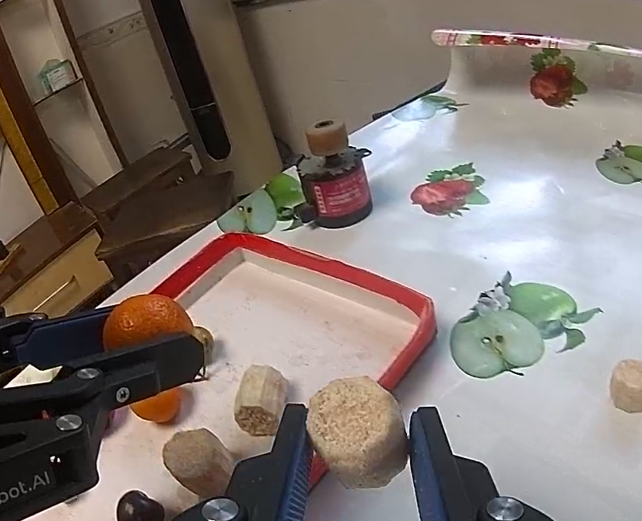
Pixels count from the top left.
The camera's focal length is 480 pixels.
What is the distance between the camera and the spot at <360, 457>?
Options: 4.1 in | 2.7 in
4.1 in
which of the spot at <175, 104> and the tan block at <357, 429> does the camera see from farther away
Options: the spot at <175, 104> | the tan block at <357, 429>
the spot at <175, 104>
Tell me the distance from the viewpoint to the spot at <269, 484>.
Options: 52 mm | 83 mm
83 mm
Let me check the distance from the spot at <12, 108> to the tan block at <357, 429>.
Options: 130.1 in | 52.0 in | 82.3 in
82.3 in
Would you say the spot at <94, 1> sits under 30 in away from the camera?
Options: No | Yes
No
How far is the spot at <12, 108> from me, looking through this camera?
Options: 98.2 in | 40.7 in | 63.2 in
63.2 in
